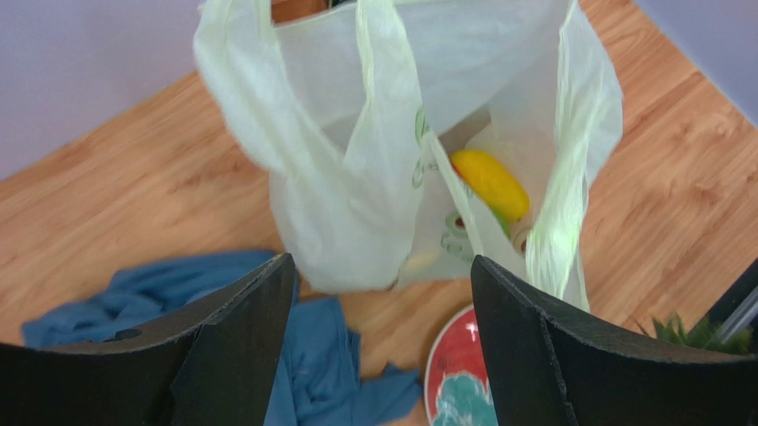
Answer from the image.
Input: What's the along-axis gap between the gripper tips and the plate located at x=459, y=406?
Output: 3.8 centimetres
Input: can u tell if the plate is left or right of gripper
Output: right
